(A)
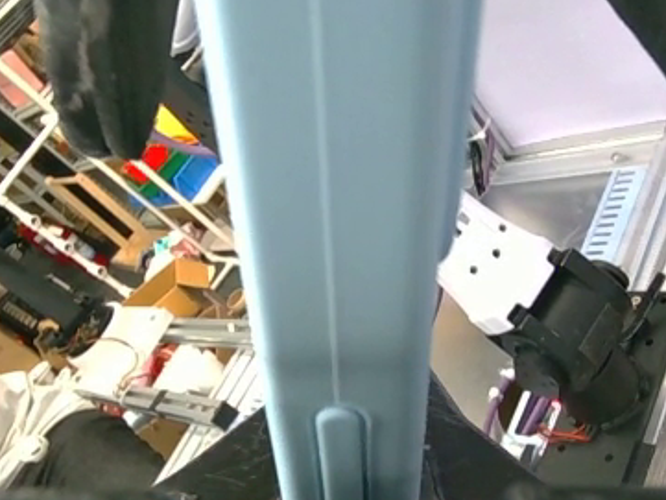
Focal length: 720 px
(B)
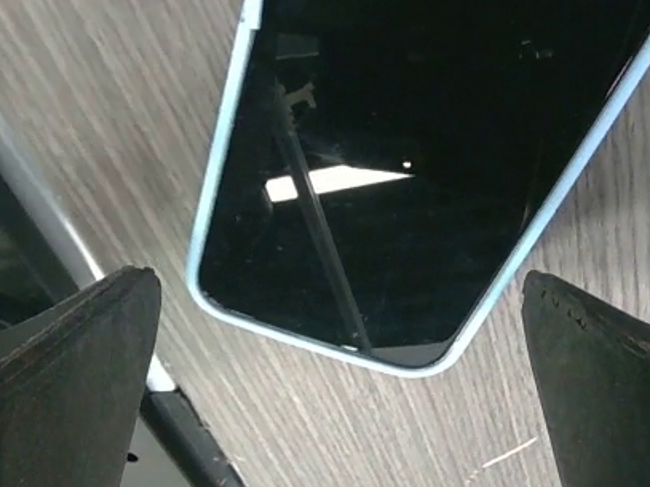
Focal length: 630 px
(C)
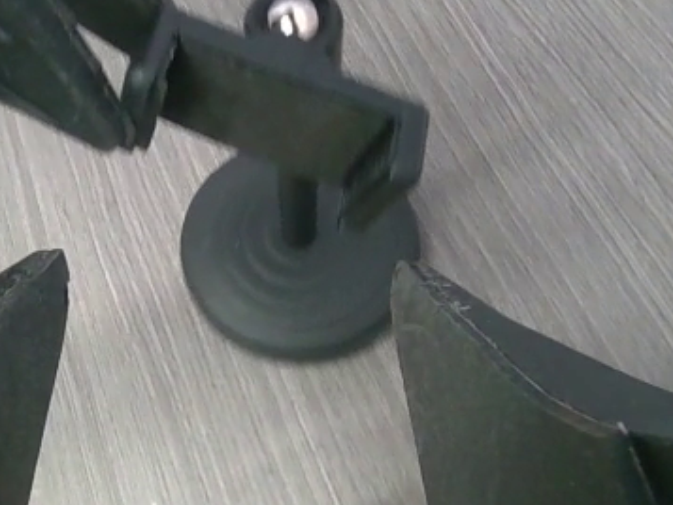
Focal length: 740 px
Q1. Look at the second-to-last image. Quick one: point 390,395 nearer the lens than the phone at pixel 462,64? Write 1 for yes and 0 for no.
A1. 0

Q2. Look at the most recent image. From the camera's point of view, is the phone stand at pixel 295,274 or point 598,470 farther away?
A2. The phone stand at pixel 295,274, it's more distant.

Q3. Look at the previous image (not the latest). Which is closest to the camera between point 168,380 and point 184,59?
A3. The closer one is point 184,59.

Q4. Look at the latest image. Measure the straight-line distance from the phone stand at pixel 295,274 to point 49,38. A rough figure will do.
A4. It comes to 0.22 metres.

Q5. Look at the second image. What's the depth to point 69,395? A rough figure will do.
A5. Point 69,395 sits about 0.11 metres away.

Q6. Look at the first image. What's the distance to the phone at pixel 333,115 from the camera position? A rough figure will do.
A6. Somewhere near 0.05 metres.

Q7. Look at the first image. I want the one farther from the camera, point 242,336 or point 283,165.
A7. Point 242,336 is the more distant one.

